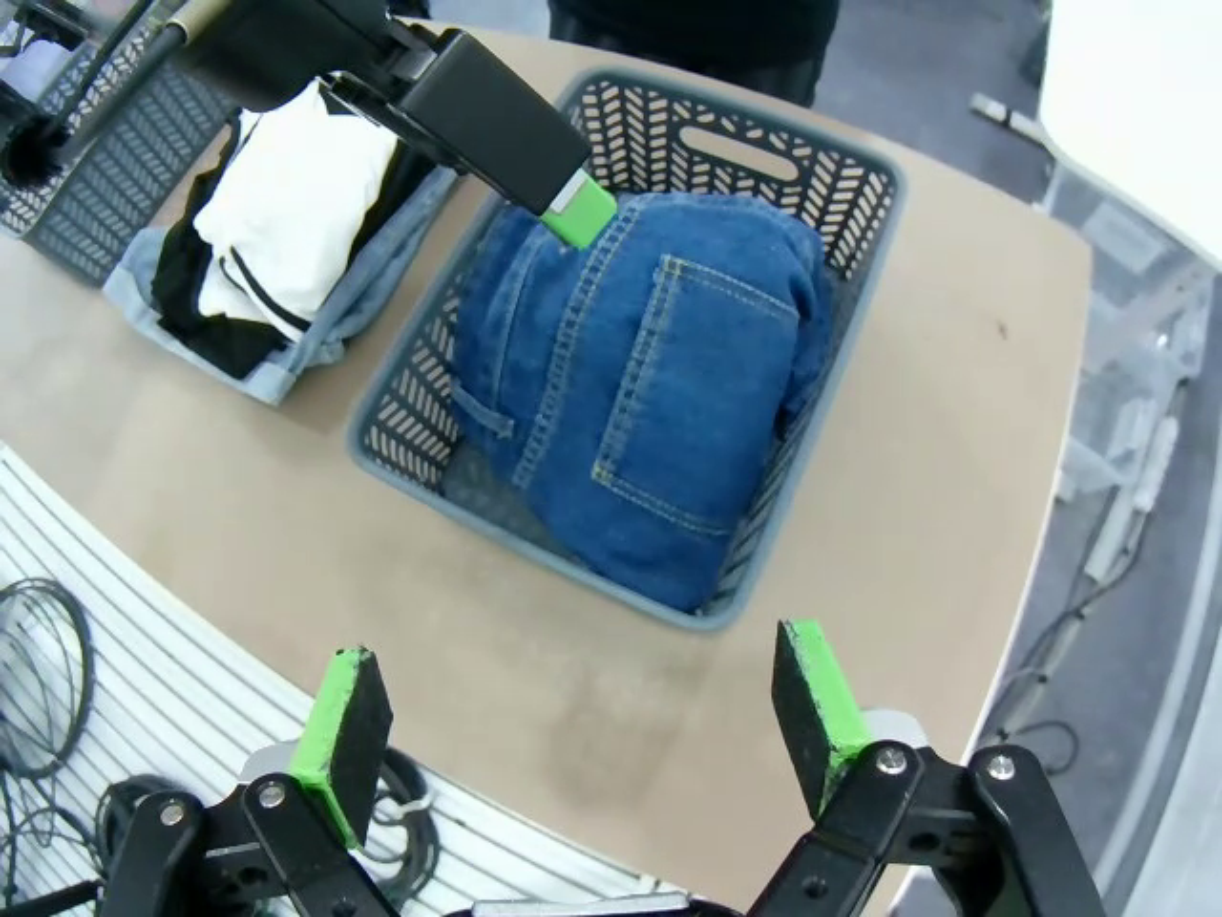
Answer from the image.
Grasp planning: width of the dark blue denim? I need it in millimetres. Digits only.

194

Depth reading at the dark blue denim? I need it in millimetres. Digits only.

353

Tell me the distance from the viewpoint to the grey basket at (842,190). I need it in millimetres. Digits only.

409

